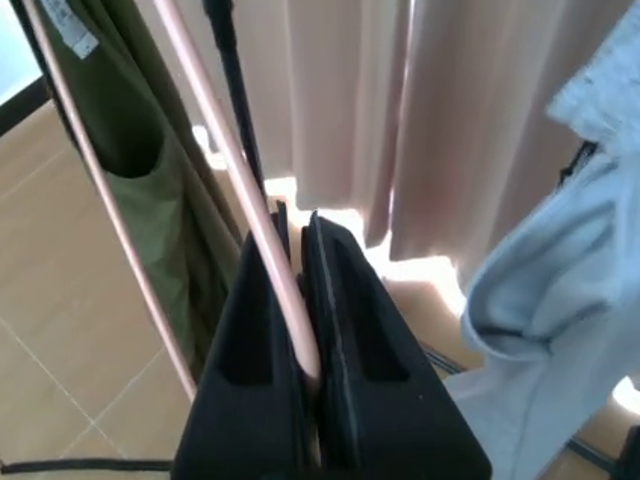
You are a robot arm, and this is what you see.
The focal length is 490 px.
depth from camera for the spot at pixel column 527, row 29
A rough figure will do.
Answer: The camera depth at the spot at pixel column 527, row 29 is 66 centimetres.
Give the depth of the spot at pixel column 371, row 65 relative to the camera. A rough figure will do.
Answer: The camera depth at the spot at pixel column 371, row 65 is 82 centimetres.
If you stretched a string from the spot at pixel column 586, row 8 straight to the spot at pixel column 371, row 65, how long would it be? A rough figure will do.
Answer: The Euclidean distance from the spot at pixel column 586, row 8 to the spot at pixel column 371, row 65 measures 31 centimetres.
